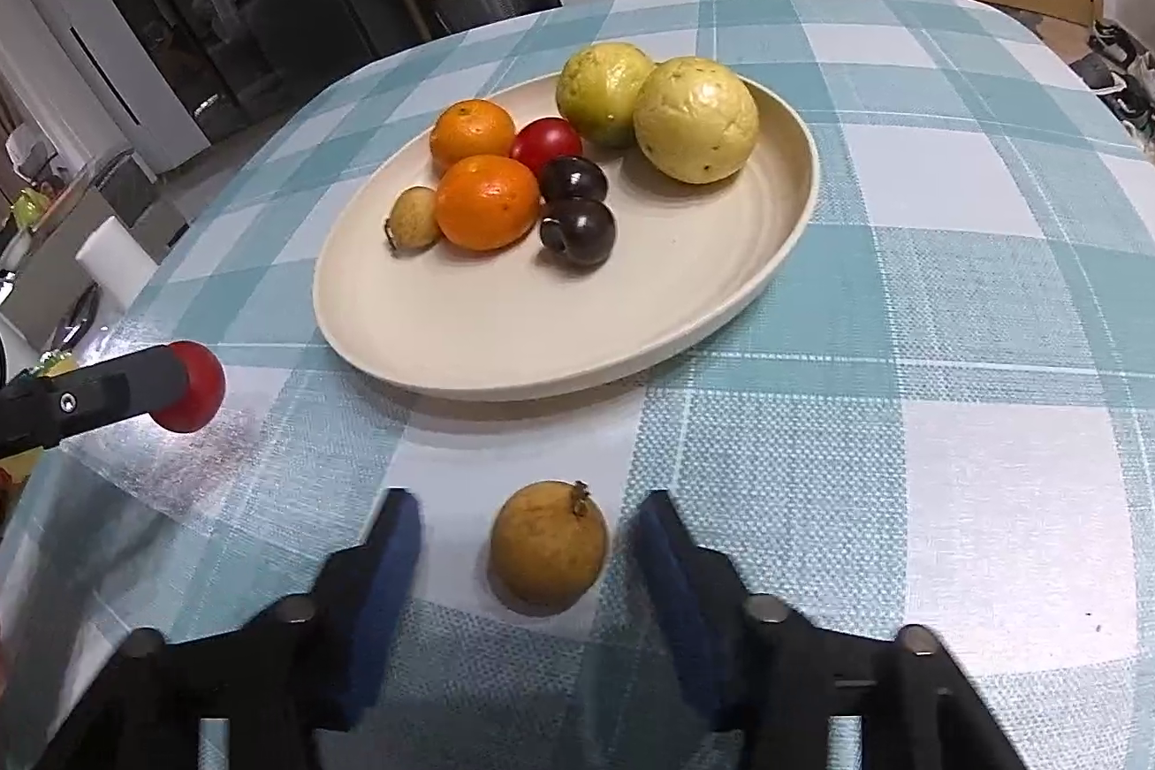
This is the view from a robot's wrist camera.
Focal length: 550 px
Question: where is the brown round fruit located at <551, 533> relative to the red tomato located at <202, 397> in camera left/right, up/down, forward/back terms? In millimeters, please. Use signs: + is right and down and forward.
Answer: 108, 25, -43

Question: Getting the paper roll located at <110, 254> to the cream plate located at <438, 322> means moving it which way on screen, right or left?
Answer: right

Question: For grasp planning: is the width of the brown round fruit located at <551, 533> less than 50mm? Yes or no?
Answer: Yes

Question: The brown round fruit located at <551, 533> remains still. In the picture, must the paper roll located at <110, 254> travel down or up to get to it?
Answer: down

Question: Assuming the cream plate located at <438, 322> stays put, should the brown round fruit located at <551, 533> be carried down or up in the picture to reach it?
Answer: up

